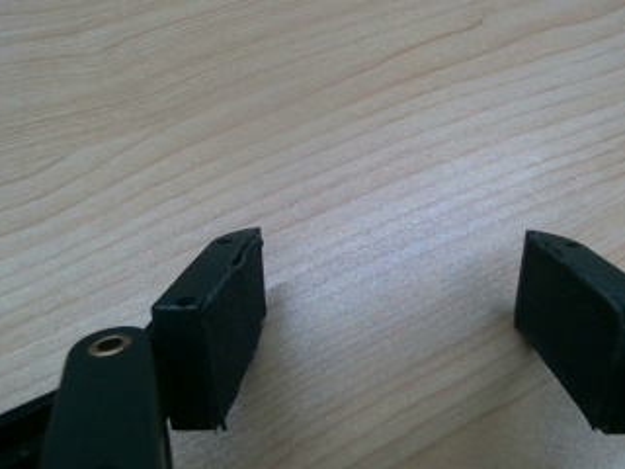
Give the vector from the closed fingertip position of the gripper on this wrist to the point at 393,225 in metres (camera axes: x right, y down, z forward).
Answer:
(0.003, -0.010, 0.005)

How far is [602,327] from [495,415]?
0.041m

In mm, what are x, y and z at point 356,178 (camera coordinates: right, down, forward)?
(13, -17, 127)

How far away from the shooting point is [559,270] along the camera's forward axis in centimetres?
7.0

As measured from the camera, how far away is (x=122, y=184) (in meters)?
0.132

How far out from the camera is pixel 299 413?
0.095 metres

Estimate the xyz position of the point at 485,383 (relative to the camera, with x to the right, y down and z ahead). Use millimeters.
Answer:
(40, 34, 94)

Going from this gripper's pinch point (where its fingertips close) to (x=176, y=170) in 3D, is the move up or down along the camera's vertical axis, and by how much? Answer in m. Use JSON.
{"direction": "up", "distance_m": 0.027}

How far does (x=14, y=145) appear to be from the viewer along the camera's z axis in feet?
0.468

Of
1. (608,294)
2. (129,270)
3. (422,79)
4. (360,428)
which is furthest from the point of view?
(422,79)

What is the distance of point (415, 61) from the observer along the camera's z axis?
15.2cm

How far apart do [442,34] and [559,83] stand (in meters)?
0.047

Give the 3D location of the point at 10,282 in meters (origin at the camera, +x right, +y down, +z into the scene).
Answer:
(-0.078, 0.013, 0.117)

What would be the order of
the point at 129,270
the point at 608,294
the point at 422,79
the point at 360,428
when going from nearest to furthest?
the point at 608,294, the point at 360,428, the point at 129,270, the point at 422,79

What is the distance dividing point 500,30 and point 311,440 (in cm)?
15.8

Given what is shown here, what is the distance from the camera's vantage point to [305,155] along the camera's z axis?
13.3cm

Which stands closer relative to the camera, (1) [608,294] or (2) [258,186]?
(1) [608,294]

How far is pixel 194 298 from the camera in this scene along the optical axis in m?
0.069

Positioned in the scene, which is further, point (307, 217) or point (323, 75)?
point (323, 75)

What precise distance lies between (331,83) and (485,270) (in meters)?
0.084

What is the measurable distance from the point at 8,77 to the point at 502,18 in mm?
186

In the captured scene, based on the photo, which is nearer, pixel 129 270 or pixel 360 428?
pixel 360 428

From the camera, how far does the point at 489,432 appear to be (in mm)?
89

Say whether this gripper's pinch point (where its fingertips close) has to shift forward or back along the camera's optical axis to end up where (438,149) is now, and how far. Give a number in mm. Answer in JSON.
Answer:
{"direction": "forward", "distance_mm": 18}

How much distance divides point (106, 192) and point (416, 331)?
0.320ft

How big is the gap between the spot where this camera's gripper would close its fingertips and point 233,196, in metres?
0.049

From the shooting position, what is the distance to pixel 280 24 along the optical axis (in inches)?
6.59
